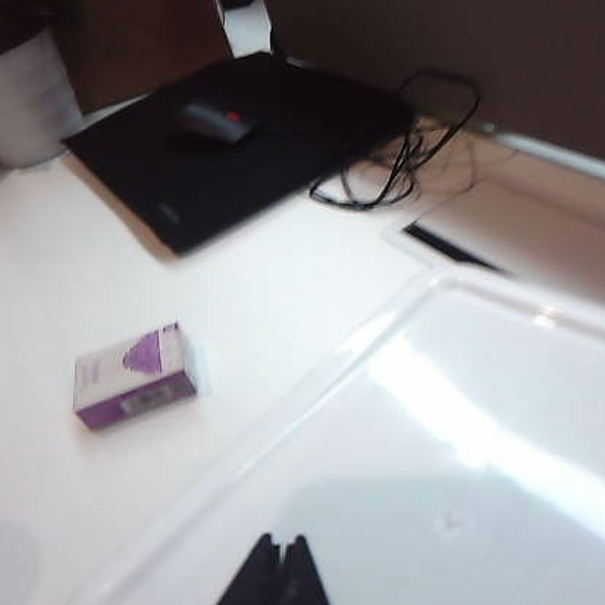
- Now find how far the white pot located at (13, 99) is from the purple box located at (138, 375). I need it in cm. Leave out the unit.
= 52.9
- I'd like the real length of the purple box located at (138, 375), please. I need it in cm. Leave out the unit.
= 7.8
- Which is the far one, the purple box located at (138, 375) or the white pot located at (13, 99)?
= white pot
